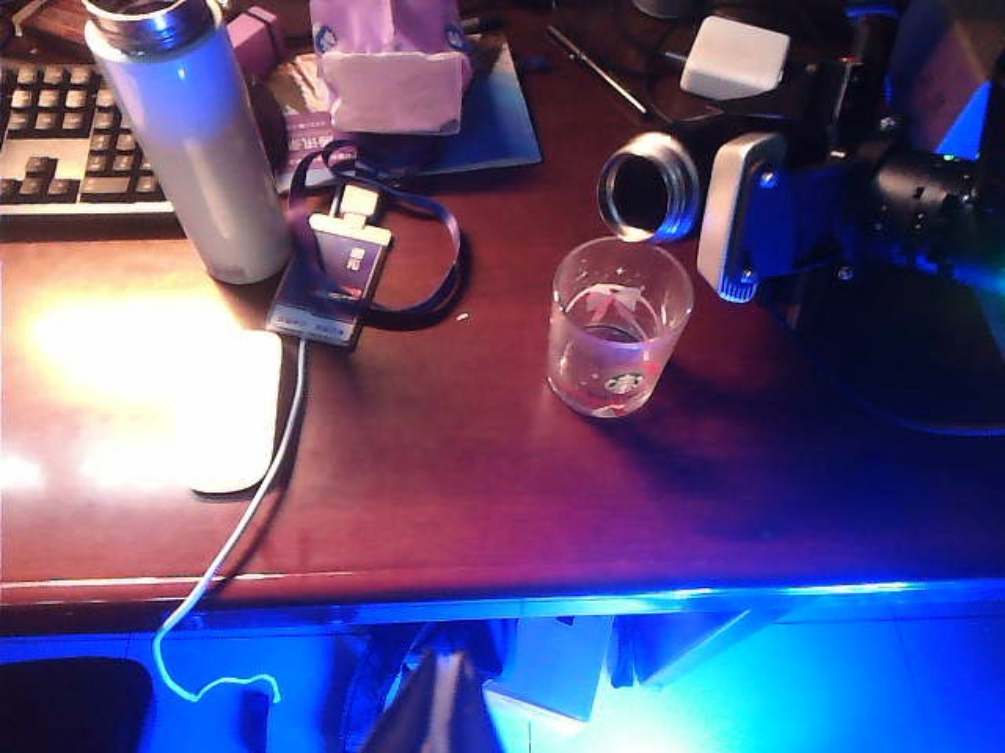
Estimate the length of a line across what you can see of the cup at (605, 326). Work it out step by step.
Physical size ≈ 7.3 cm
Opposite edges: (550, 322), (679, 333)
Size in pixels = √((679 − 550)² + (333 − 322)²) = 129 px
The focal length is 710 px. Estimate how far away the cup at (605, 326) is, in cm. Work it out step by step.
Depth = focal length × physical size ÷ size in pixels = 710 × 7.3 ÷ 129 = 40.2 cm
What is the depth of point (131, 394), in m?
0.458
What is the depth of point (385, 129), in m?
0.541
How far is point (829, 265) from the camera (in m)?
0.377
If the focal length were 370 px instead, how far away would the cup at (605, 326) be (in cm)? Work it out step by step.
Depth = focal length × physical size ÷ size in pixels = 370 × 7.3 ÷ 129 = 20.9 cm
